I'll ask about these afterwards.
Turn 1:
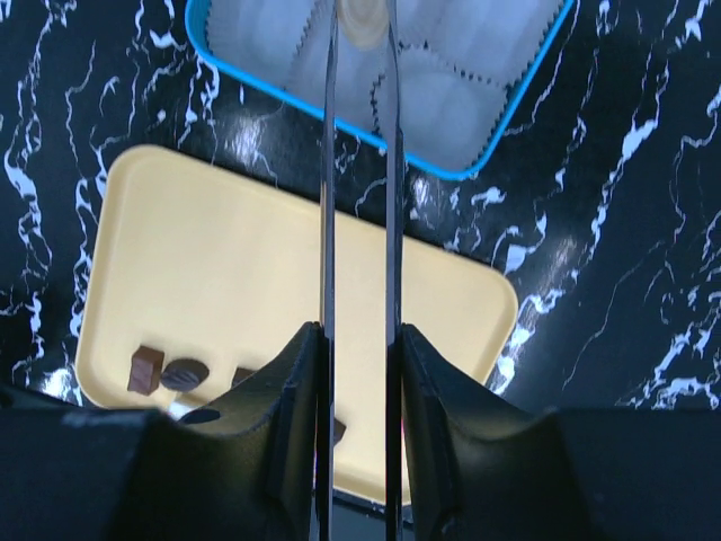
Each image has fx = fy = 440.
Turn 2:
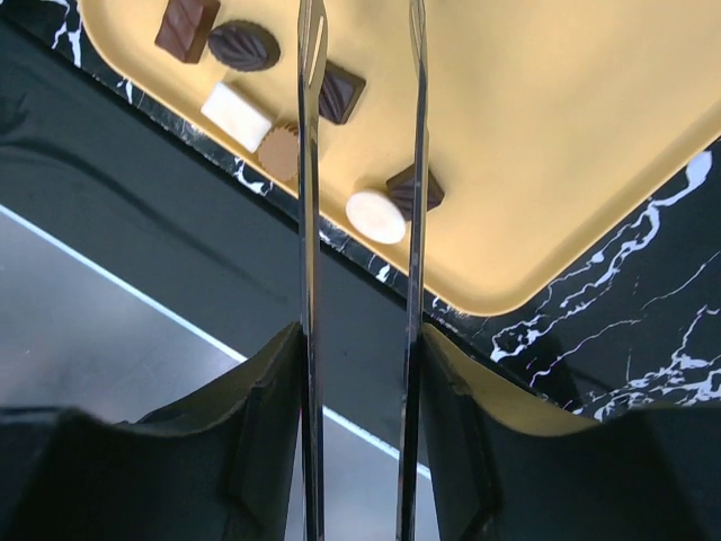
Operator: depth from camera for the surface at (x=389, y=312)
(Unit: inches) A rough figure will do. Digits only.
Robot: 12
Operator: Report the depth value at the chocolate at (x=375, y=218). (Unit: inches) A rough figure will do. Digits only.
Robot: 10
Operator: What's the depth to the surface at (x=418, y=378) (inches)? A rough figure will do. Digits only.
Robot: 5
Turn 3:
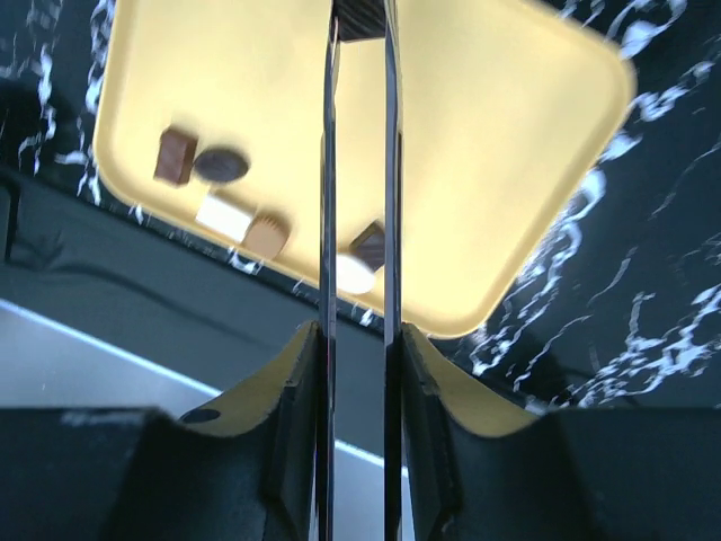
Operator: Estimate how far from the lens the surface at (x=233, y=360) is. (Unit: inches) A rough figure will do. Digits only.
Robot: 15
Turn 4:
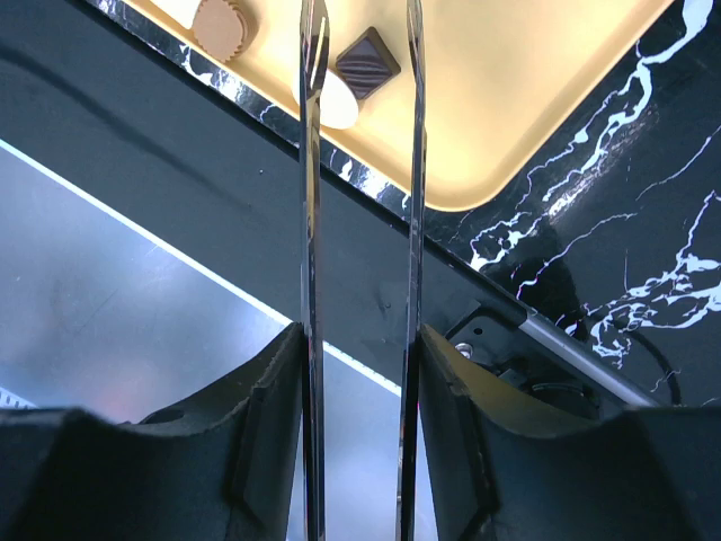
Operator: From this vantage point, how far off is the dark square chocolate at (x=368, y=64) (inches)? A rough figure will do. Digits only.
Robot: 9
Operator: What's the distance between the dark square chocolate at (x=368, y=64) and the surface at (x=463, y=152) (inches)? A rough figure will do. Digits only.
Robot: 3
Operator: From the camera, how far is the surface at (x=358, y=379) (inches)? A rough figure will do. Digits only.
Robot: 15
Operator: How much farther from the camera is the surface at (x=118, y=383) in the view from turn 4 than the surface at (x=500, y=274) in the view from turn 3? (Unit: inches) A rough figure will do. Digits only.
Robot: 5
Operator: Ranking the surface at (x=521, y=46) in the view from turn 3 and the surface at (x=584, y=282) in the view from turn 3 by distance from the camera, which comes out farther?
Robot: surface at (x=584, y=282) in the view from turn 3
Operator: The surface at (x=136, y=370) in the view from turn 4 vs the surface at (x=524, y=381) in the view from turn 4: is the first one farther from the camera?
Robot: yep
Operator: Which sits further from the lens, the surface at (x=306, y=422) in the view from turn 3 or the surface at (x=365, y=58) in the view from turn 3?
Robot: surface at (x=365, y=58) in the view from turn 3
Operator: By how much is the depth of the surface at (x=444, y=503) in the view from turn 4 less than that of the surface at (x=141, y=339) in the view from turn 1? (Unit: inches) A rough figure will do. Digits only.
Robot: 10
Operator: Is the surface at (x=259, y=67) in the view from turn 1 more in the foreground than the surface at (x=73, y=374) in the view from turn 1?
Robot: yep
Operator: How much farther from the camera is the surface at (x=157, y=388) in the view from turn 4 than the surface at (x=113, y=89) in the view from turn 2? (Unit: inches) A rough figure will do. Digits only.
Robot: 7
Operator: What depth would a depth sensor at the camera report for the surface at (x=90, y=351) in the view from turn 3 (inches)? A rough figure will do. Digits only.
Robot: 15
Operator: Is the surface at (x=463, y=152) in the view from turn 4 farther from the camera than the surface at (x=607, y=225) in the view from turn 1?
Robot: nope
